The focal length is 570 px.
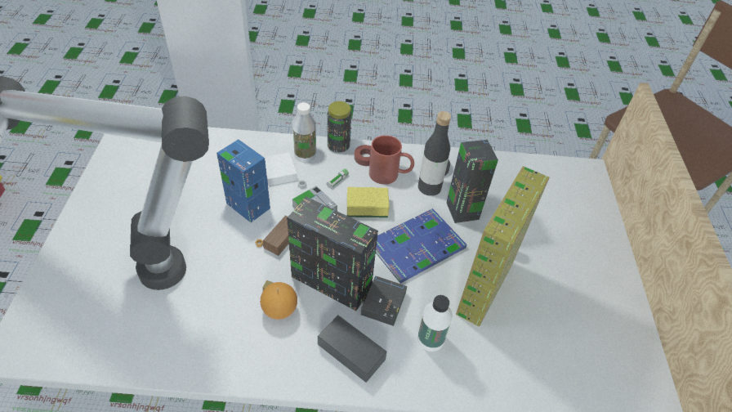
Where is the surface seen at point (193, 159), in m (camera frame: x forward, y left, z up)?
(0.950, 0.290, 0.078)

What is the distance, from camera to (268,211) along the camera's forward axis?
4.407 ft

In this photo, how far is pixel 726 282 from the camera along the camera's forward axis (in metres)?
0.975

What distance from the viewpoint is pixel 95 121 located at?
0.999m

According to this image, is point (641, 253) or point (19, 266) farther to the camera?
point (19, 266)

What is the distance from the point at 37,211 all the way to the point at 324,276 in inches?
68.03

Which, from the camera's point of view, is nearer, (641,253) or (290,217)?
(290,217)

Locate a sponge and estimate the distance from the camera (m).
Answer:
[368, 202], 1.326 m

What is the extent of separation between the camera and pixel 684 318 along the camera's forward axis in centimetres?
109.3

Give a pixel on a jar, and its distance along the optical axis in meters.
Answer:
(338,127), 1.416 meters

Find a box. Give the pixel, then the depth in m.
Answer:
(471, 180), 1.243 m

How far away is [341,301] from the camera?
46.42 inches

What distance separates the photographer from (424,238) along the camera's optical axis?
51.13 inches

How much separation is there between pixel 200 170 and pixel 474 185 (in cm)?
67.7

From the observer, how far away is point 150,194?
1.023 m

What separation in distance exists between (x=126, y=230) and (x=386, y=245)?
23.28 inches

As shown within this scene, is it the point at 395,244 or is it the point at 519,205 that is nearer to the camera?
the point at 519,205

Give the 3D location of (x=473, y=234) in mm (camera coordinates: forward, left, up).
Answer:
(1331, -253, -66)

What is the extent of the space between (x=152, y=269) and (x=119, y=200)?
0.271m

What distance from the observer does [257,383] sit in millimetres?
1062
